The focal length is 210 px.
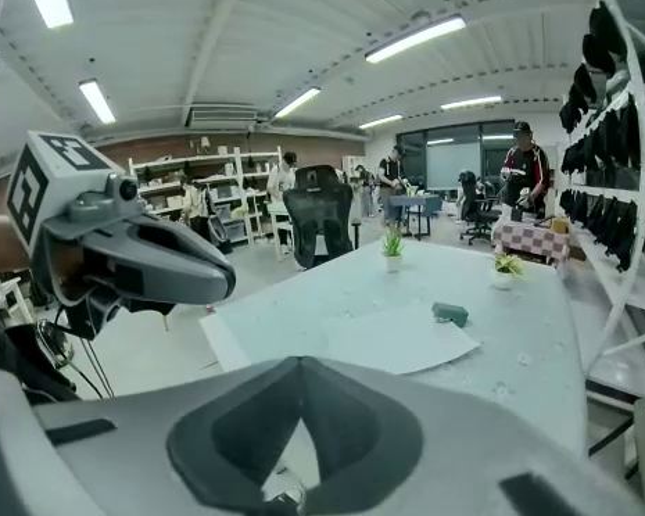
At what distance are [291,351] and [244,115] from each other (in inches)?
184.85

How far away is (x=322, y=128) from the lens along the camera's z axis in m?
4.991

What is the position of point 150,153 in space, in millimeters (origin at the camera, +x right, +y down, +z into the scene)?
(-3422, -2142, 3113)

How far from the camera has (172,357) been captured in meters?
1.257

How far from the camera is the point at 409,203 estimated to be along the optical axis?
3.372m

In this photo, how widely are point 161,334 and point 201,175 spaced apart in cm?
344.0

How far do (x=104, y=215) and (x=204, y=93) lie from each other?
4.247 metres

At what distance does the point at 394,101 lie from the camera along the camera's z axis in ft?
13.606

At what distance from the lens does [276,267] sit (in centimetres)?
295.0

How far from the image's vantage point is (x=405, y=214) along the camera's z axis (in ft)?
12.884

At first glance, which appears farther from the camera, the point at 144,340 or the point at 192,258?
the point at 144,340

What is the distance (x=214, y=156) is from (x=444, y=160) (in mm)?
5543

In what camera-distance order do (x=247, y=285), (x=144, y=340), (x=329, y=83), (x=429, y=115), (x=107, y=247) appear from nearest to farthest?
(x=107, y=247), (x=144, y=340), (x=247, y=285), (x=329, y=83), (x=429, y=115)

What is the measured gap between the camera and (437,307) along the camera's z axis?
33.5 centimetres

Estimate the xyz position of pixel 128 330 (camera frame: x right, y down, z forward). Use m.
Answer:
(-1.870, 0.733, 1.476)

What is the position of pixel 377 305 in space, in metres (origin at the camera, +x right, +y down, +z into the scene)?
(0.116, 0.099, 0.428)

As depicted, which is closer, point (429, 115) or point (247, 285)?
point (247, 285)

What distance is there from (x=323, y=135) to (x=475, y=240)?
430.9cm

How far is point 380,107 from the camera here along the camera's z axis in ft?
14.604

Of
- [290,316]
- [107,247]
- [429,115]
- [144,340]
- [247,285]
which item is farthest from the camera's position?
[429,115]

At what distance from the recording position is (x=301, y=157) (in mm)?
4946

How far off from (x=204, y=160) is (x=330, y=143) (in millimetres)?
3362

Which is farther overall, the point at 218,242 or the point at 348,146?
the point at 348,146
